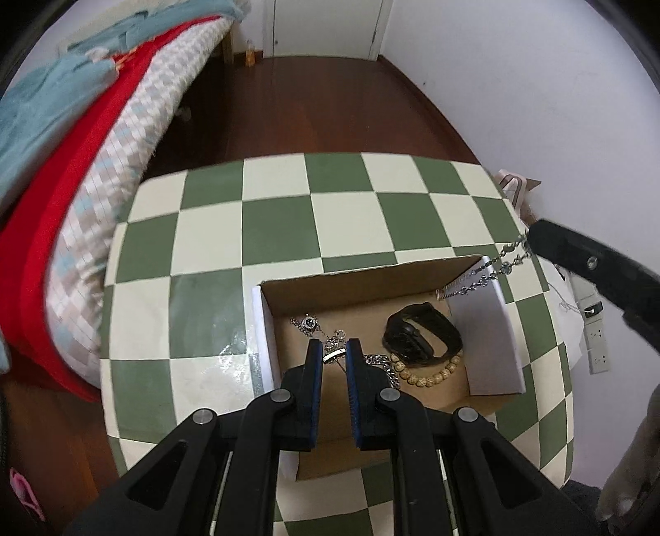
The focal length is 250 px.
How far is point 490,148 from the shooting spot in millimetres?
863

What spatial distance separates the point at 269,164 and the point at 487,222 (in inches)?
11.76

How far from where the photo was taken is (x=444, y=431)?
64 mm

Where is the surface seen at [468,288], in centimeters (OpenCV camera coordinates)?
(12.2, 0.8, 20.3)

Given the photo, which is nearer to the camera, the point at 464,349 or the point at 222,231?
the point at 464,349

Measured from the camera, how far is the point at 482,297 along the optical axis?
0.187 m

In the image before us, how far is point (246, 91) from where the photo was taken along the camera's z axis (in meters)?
1.095

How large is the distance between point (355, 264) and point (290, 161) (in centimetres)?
15.6

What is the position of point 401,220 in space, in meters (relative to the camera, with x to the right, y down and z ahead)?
(0.078, -0.066, 0.272)

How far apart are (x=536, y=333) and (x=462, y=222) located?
0.177m

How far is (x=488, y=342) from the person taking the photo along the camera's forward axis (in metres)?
0.182

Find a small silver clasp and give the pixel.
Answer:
(335,354)

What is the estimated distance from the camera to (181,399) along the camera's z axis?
172mm

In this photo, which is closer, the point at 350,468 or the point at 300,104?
the point at 350,468

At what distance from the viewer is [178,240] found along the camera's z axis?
227 millimetres

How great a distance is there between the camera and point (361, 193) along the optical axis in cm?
27.8

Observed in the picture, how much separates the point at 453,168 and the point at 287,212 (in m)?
0.265

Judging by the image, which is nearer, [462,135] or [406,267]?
[406,267]
